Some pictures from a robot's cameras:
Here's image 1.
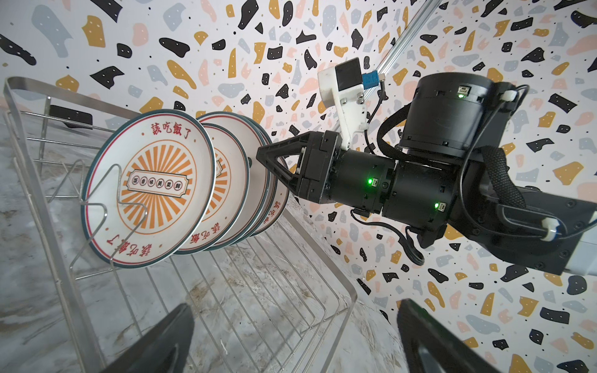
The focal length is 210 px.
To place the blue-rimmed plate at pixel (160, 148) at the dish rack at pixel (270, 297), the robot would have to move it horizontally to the right in the image.
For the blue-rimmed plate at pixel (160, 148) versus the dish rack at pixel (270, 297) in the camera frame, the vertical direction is up.
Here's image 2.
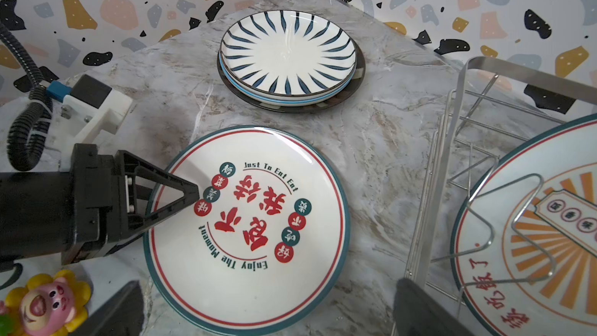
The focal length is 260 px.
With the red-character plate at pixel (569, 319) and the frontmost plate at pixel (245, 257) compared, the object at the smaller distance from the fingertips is the frontmost plate.
